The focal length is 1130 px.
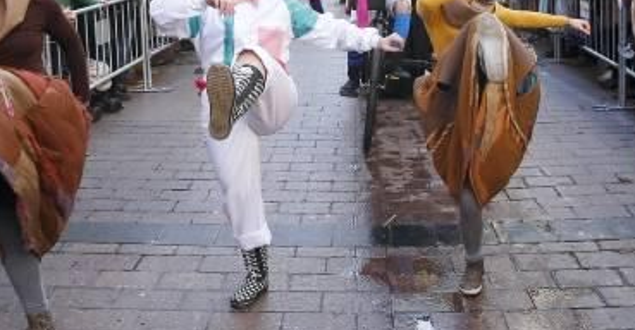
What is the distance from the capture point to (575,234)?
6.26 metres

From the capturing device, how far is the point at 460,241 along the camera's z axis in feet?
20.5

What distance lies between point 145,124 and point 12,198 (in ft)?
19.1

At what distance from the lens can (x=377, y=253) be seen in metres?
6.02

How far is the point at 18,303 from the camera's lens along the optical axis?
5286 millimetres

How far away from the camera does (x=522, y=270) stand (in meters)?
5.66

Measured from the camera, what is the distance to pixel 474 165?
16.0ft

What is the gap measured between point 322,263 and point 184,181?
2.23m

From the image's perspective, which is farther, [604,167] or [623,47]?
[623,47]

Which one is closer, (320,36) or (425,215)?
(320,36)

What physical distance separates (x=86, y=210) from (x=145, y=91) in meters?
5.40

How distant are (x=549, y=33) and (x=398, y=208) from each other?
26.7ft

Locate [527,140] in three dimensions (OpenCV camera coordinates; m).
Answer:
(0.94, -0.11, 5.00)

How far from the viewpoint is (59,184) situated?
446 cm

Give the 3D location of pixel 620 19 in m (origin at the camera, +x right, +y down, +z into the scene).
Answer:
(2.81, -1.35, 10.39)

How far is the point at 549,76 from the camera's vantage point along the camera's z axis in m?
12.5

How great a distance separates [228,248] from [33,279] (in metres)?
1.65

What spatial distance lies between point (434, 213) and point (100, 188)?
7.65 feet

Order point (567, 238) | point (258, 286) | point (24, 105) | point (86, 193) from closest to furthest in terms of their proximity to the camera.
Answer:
point (24, 105) < point (258, 286) < point (567, 238) < point (86, 193)

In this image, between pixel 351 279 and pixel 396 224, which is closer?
pixel 351 279

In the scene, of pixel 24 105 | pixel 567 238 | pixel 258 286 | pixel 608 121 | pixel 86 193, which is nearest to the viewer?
pixel 24 105

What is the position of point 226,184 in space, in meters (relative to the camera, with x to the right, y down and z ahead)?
(-0.41, 0.09, 5.06)

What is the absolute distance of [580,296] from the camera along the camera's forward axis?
5220 mm
